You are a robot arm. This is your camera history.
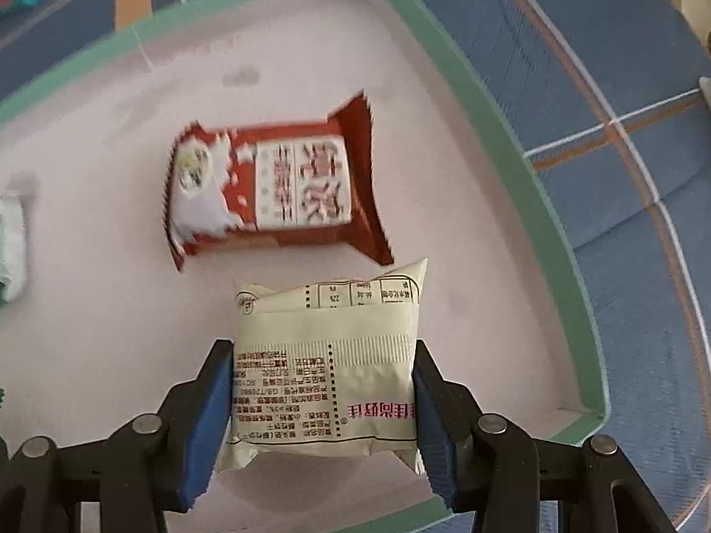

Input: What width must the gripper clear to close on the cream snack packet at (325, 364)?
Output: 2.0 inches.
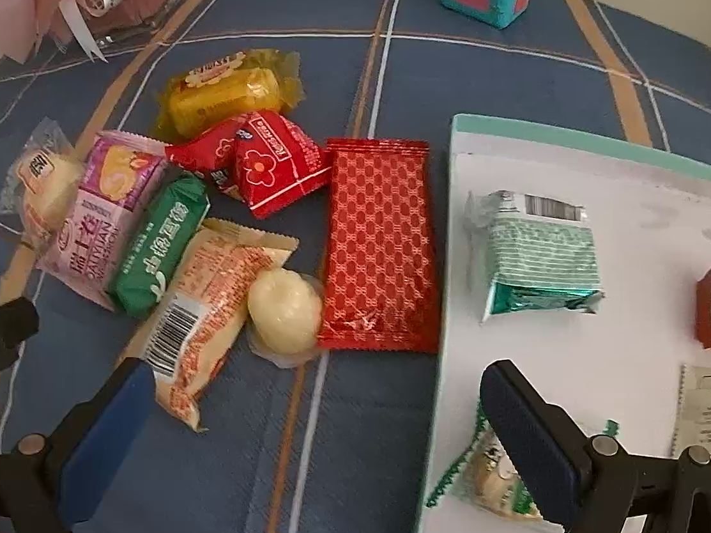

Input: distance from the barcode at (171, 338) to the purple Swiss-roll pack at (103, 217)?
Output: 3.3 inches.
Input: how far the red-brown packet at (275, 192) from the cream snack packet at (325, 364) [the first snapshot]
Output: 2.3 inches.
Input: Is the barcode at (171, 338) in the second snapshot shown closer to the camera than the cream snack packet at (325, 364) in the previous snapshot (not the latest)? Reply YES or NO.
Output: NO.
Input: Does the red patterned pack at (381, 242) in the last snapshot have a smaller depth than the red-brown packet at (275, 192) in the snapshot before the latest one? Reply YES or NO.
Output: NO.
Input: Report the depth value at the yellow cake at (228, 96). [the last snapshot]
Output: 8.8 inches.
